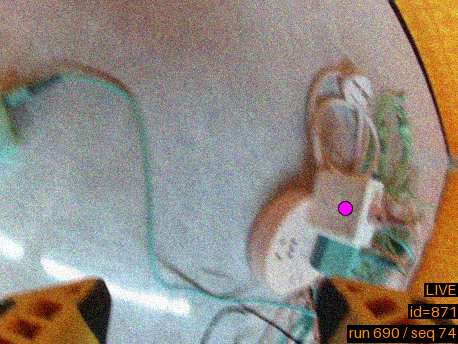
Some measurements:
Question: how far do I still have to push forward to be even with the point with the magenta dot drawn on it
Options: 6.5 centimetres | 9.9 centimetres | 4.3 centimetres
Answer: 9.9 centimetres

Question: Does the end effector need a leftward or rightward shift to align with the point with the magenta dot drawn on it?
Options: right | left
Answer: right

